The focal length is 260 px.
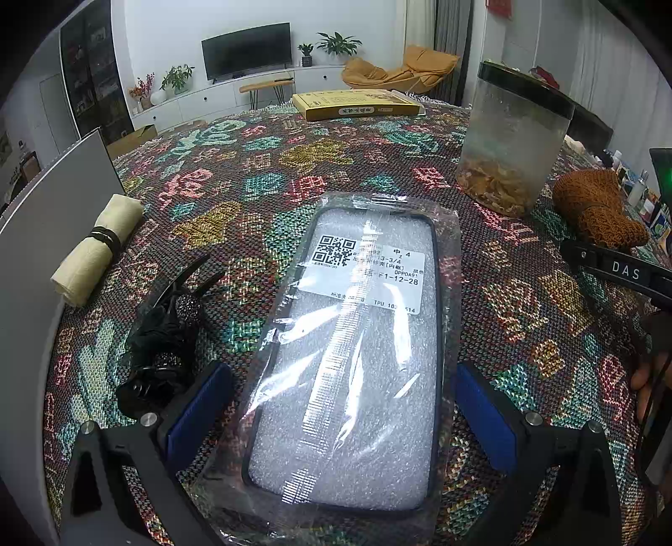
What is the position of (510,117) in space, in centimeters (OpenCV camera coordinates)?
(12.1, -12.1, 12.2)

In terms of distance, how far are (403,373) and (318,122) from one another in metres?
0.331

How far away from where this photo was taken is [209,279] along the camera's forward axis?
139 millimetres

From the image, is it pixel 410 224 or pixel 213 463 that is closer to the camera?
pixel 213 463

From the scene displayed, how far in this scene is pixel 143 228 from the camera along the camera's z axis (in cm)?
17.7

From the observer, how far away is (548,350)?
0.362 feet

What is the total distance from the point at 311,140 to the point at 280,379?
25.5 cm

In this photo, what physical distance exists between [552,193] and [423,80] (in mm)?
1847

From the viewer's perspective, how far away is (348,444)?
85 mm

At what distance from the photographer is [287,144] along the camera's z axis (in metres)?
0.252

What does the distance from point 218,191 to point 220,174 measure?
35 millimetres

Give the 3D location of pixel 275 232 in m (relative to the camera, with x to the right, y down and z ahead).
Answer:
(-0.042, -0.037, 0.163)

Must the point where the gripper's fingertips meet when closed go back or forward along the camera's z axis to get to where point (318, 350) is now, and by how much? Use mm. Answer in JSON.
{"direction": "back", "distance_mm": 24}

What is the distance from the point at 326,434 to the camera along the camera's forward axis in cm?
8.7

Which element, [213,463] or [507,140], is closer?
[213,463]

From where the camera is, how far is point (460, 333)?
121 mm

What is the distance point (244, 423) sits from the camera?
9.4 centimetres

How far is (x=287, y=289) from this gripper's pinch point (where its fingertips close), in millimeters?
44

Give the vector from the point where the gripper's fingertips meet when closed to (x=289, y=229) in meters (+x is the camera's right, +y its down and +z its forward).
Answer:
(-0.033, -0.073, 0.033)

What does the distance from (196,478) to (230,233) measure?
14.9cm

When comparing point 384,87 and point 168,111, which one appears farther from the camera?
point 168,111

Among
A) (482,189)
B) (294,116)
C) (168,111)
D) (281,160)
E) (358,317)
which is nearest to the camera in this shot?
(358,317)

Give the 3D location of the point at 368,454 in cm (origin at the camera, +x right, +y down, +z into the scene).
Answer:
(1.1, 6.2, 8.2)

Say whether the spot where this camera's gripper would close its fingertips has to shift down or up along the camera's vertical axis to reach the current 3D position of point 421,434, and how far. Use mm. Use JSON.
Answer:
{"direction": "down", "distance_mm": 22}

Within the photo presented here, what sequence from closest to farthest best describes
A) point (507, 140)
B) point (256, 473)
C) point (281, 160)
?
point (256, 473)
point (507, 140)
point (281, 160)

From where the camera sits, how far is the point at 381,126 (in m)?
0.288

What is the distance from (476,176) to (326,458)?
8.67 inches
